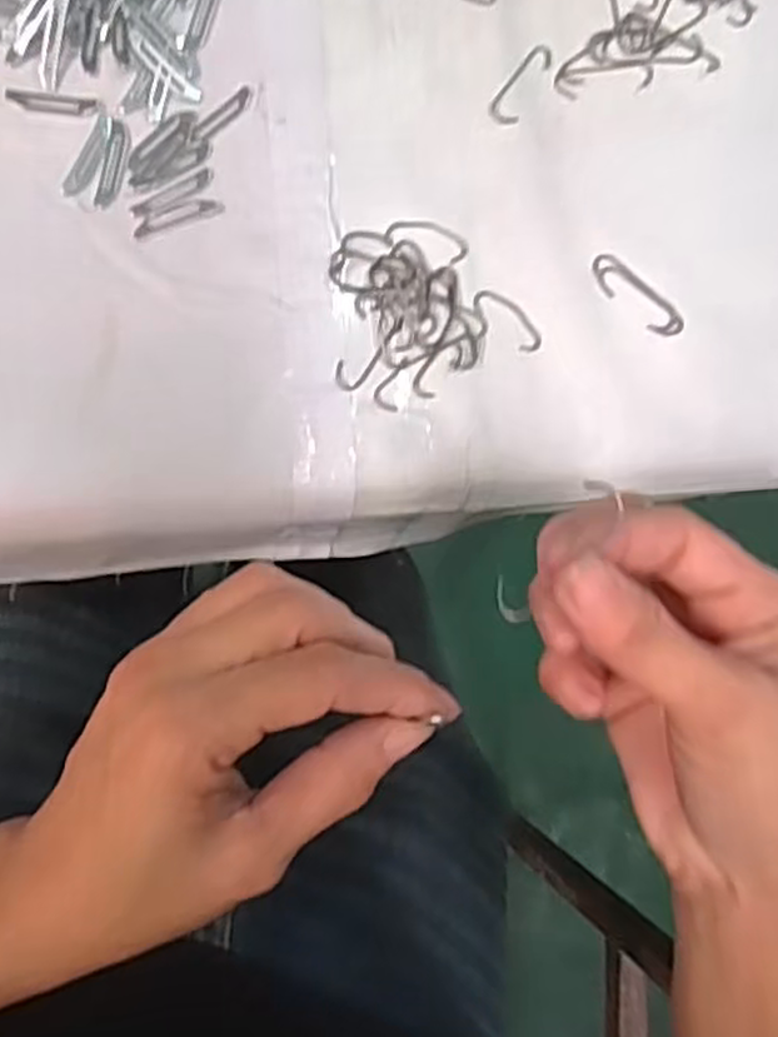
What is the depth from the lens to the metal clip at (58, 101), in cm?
32.6
